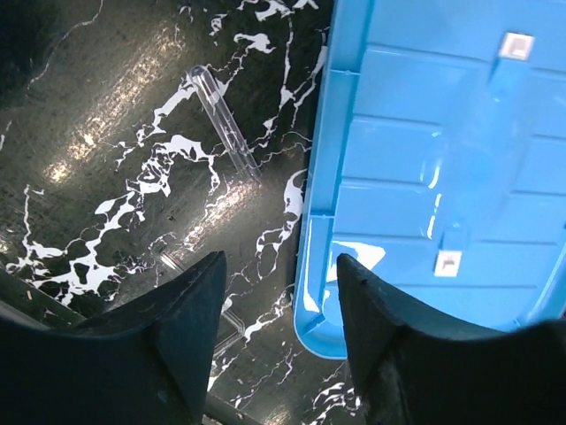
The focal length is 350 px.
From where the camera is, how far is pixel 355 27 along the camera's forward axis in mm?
199

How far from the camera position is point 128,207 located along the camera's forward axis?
230 mm

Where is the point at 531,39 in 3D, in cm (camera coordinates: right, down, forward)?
(15.6, -11.1, 21.6)

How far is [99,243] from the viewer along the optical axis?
0.776 feet

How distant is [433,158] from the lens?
23.7 centimetres

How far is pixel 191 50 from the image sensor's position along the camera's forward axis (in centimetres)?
20.0

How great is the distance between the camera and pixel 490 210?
25.9cm

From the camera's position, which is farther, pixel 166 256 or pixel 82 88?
pixel 166 256

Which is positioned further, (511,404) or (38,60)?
(38,60)

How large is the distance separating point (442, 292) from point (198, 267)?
23.3 cm

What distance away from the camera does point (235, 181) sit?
23.3 centimetres

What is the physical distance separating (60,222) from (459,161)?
27.5 centimetres

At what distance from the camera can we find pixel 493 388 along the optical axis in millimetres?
45

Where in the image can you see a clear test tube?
[223,124]

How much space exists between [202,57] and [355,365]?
0.183 meters

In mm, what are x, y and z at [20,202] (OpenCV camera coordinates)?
(-169, -9, 219)

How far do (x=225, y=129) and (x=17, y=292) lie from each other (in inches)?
7.41

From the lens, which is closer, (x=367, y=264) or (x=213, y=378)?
(x=367, y=264)
